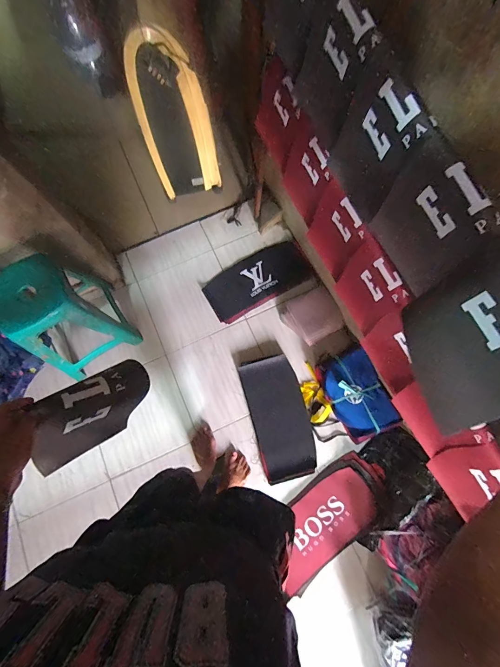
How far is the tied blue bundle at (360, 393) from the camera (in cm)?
133.9
